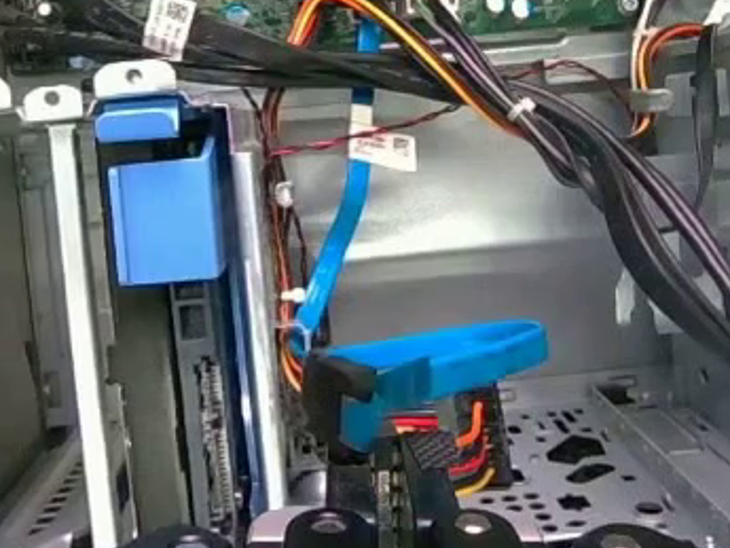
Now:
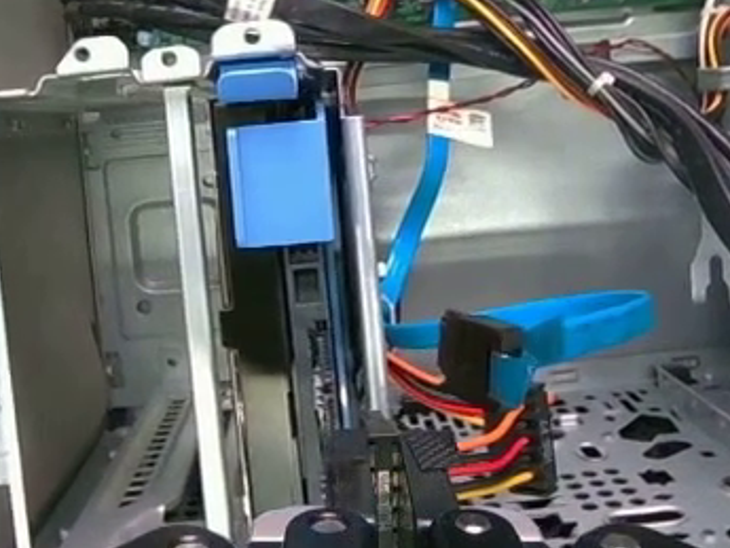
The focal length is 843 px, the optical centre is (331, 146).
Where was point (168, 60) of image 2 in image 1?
[50, 99]
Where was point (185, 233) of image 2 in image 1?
[71, 269]
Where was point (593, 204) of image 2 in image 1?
[531, 223]
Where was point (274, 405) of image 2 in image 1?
[162, 439]
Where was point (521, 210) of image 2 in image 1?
[459, 230]
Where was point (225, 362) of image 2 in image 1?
[111, 399]
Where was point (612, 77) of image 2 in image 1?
[532, 102]
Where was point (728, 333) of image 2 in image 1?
[665, 352]
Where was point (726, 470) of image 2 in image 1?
[643, 496]
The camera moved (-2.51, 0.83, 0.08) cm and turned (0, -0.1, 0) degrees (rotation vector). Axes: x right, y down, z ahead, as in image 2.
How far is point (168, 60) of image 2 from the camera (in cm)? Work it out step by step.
Same point in image 1: (50, 99)
Lens distortion: small
With the camera's turn undone = (50, 99) rotated by (0, 0.1, 0) degrees = (52, 99)
Parallax in x = 52 − 168 = -116 px
Pixels from centre = 52 − 331 = -279 px
Depth = (focal length × move right − pixels from centre × move ahead) / parallax = (843 × (-2.51) − (-279) × 0.08) / (-116) = (-2115.93 − (-22.32)) / (-116) = -2093.61 / (-116) = 18.0 cm
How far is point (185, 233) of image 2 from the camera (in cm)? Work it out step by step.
Same point in image 1: (71, 269)
Lens distortion: small
With the camera's turn undone = (71, 269) rotated by (0, 0.1, 0) degrees = (73, 269)
Parallax in x = 73 − 185 = -112 px
Pixels from centre = 73 − 331 = -258 px
Depth = (focal length × move right − pixels from centre × move ahead) / parallax = (843 × (-2.51) − (-258) × 0.08) / (-112) = (-2115.93 − (-20.64)) / (-112) = -2095.29 / (-112) = 18.7 cm
